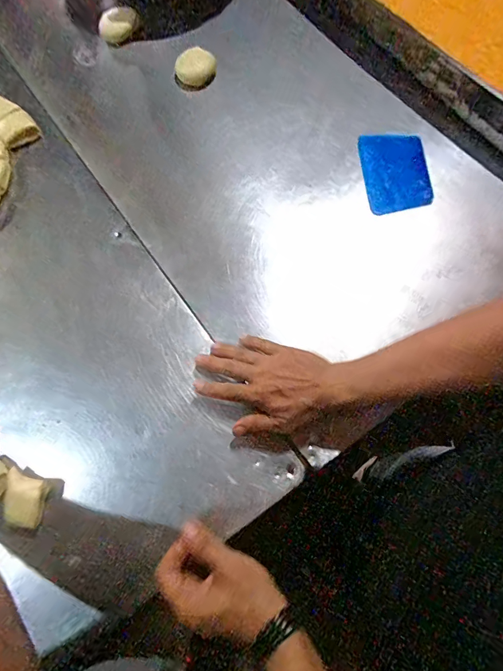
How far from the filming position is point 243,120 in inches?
25.34

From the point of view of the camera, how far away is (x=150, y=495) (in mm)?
450

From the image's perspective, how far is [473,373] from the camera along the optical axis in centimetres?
36.8

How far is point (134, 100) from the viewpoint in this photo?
678 mm

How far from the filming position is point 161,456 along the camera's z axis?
469 mm

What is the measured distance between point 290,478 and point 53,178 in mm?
555

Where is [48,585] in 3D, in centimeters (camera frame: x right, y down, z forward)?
(-22.7, 28.2, 43.3)

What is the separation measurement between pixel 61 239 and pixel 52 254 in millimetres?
25

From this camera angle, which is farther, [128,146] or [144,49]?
[144,49]

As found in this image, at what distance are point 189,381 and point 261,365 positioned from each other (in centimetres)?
9.9

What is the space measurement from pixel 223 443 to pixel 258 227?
295 mm

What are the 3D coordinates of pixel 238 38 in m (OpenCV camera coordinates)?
(-0.020, -0.473, 0.683)

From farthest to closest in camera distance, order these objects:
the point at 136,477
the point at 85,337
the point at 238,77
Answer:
the point at 238,77, the point at 85,337, the point at 136,477

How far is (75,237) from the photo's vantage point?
586 millimetres

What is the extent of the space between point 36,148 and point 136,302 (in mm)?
309

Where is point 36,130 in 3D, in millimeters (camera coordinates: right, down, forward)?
(-328, -311, 650)

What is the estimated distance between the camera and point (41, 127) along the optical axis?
662 millimetres

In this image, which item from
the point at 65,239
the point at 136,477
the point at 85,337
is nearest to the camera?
the point at 136,477

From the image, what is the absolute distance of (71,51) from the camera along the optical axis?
0.72m

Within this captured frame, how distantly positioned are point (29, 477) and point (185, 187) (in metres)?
0.44

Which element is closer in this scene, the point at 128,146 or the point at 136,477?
the point at 136,477

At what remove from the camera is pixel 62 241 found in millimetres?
584
